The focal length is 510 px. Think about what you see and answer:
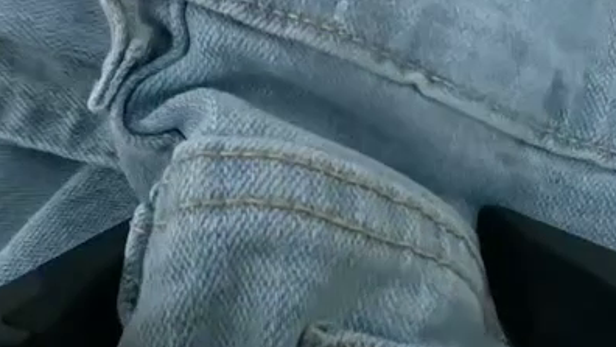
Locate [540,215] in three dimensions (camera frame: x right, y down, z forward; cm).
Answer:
(4.7, 0.8, 10.4)

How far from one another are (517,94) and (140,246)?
7.5cm

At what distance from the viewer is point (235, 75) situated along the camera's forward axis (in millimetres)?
90

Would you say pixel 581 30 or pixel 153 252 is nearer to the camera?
pixel 153 252

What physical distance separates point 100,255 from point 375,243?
43 mm

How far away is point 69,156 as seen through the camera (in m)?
0.10

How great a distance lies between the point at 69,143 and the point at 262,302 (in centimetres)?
5.5

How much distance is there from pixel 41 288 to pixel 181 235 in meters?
0.02

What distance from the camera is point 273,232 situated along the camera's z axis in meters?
0.07

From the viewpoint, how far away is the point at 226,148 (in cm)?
7.4

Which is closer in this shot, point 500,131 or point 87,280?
point 87,280

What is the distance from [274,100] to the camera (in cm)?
9.2

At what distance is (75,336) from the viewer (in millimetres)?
66

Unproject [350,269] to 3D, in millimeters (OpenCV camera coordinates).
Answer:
(6, 14, 74)

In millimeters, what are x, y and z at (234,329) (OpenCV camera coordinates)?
(-10, 21, 68)

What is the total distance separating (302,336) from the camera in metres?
0.07

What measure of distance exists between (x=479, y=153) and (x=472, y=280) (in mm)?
27

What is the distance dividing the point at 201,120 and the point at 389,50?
0.04 m

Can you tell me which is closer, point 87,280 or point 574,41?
point 87,280

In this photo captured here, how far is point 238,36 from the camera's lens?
0.289ft

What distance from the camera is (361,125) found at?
0.313 feet
